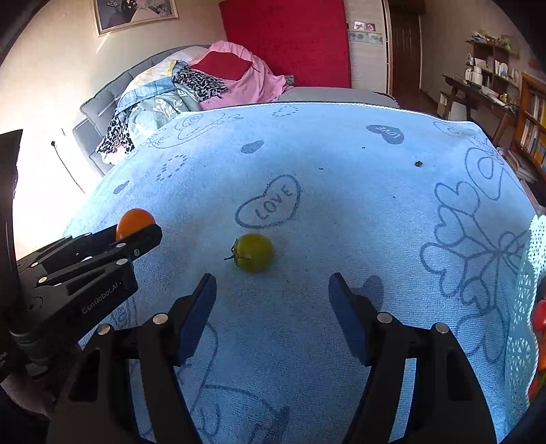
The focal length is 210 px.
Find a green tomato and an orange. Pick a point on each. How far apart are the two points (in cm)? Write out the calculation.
Green tomato: at (254, 252), depth ≈ 14.7 cm
Orange: at (133, 219), depth ≈ 14.7 cm
Offset in the image plane ≈ 10.5 cm
Depth offset = 14.7 − 14.7 = 0.0 cm
Distance = √(offset in the image plane² + depth offset²) = √(10.5² + 0.0²) = 10.5 cm
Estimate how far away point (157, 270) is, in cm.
17.3
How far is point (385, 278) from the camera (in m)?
0.136
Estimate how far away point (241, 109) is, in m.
0.429
